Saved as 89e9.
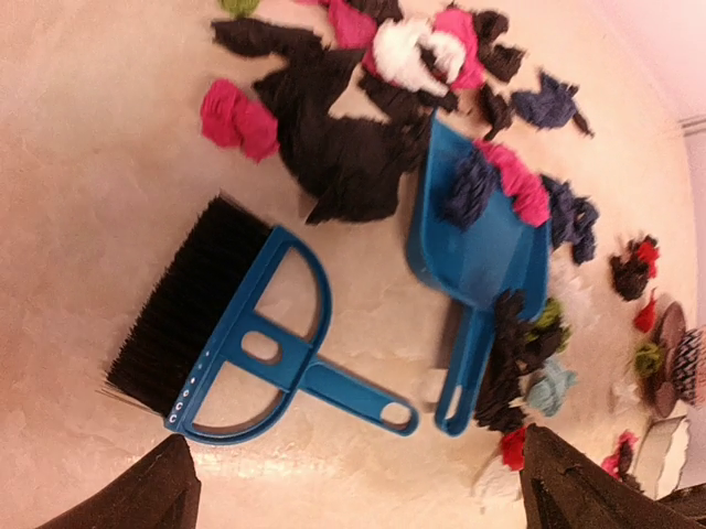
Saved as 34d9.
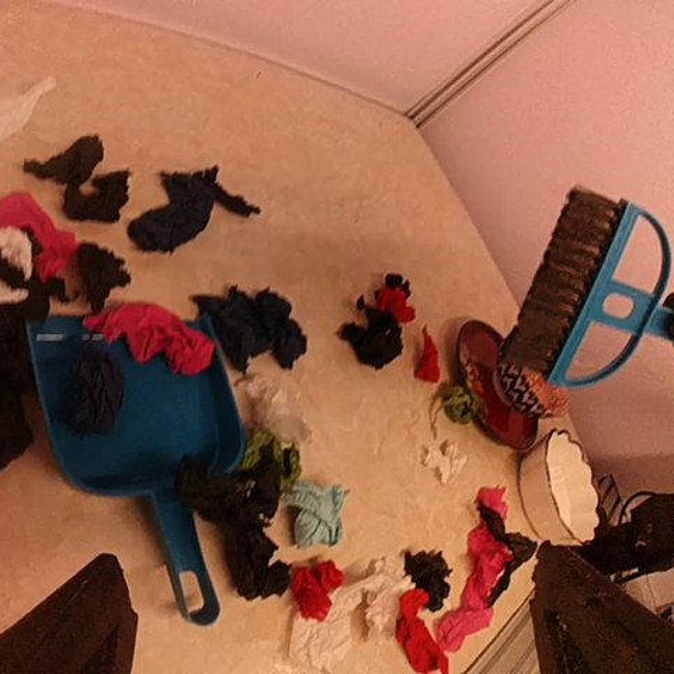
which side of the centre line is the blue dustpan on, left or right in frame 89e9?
Right.

